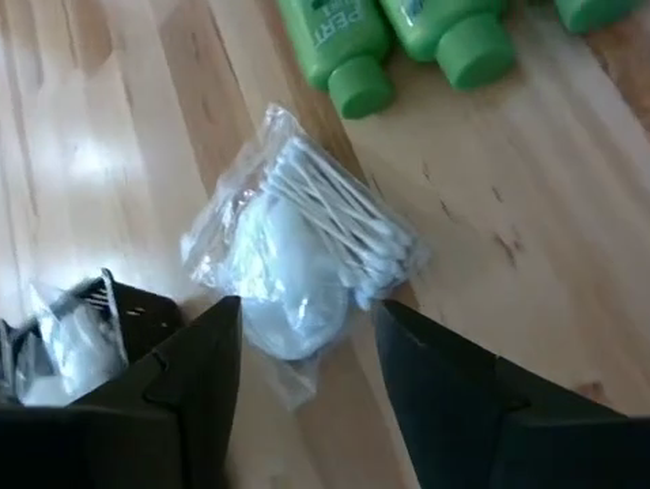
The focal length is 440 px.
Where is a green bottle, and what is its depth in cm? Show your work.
Pixel: (336, 27)
Opposite edges: (301, 65), (389, 36)
Size in pixels = sqrt((389 - 301)**2 + (65 - 36)**2) = 93 px
Real size ~ 3.8 cm
Depth = focal length * real size / size in pixels = 440 * 3.8 / 93 = 18.0 cm
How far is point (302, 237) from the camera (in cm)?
18.9
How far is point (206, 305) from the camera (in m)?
0.242
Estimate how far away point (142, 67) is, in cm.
29.9
